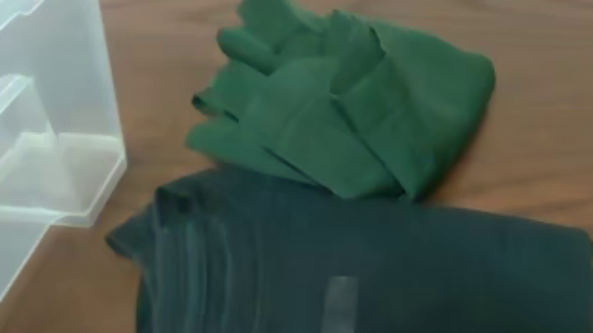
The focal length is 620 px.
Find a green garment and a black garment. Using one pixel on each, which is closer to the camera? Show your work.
Green garment: at (341, 105), depth ≈ 29.5 cm
Black garment: at (307, 286), depth ≈ 25.0 cm
Depths: 25.0 < 29.5
Answer: black garment
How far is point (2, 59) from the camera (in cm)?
26.1
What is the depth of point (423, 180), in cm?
30.0
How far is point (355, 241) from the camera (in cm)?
26.5
